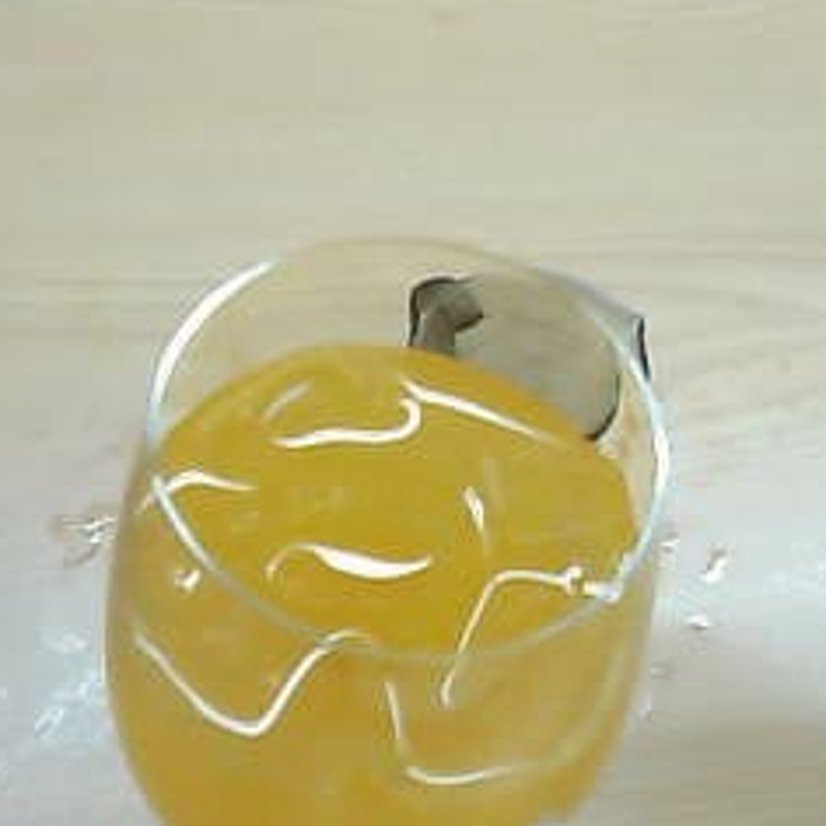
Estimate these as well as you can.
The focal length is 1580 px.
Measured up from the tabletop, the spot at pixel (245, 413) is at 7in.
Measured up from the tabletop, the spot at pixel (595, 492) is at 7in.
